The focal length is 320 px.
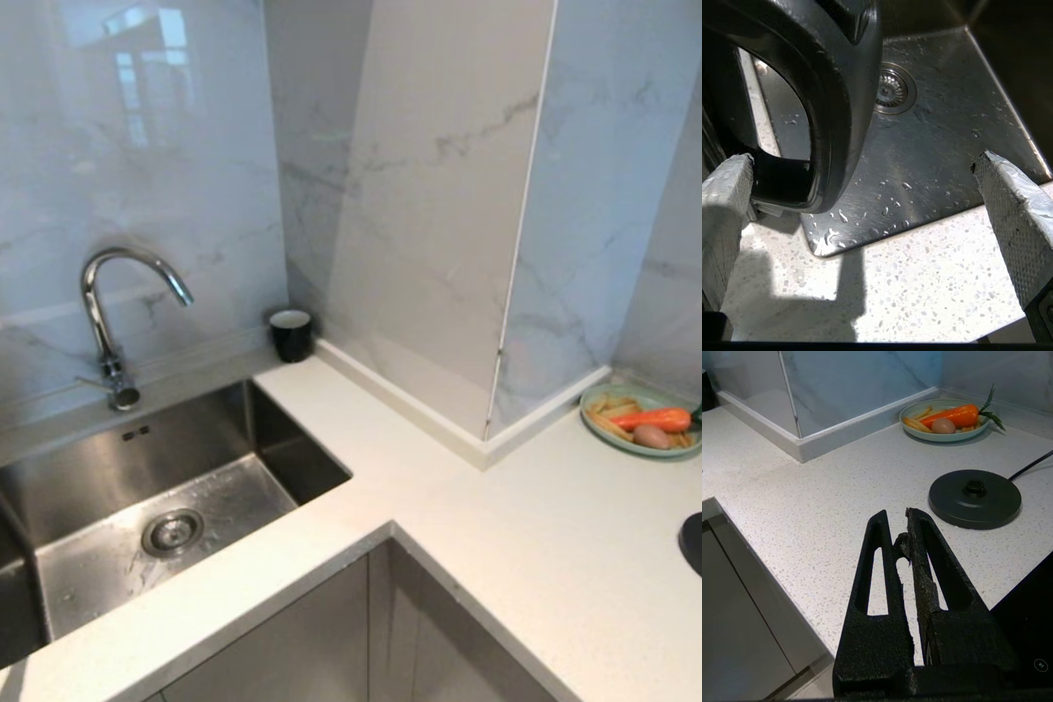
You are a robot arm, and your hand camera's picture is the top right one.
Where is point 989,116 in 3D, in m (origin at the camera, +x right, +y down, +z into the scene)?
(0.216, -0.114, 0.648)

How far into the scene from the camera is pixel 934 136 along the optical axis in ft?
2.000

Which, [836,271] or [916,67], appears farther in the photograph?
[916,67]

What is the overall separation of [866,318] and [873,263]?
0.140 feet

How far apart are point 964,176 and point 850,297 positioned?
39.7 centimetres

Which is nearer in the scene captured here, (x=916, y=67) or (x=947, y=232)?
(x=947, y=232)

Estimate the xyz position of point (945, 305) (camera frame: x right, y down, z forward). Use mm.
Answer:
(57, 112, 280)

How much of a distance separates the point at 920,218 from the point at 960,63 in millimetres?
341

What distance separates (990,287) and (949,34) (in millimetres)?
559

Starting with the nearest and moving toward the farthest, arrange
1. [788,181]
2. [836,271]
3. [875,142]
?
[788,181] < [836,271] < [875,142]

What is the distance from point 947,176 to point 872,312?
14.71 inches

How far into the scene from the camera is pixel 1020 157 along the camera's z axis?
24.97 inches

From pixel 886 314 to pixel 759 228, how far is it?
0.125 metres

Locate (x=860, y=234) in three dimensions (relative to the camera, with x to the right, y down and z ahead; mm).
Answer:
(-28, 97, 517)

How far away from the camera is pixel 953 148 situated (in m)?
0.610

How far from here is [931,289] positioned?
0.280 metres

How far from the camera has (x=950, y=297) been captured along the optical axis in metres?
0.283

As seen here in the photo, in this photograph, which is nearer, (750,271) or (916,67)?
(750,271)

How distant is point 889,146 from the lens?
583 mm

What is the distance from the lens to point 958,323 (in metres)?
0.279

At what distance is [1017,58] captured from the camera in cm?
62.3

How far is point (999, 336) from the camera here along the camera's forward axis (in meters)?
0.285

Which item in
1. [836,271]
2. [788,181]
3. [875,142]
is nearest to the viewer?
[788,181]
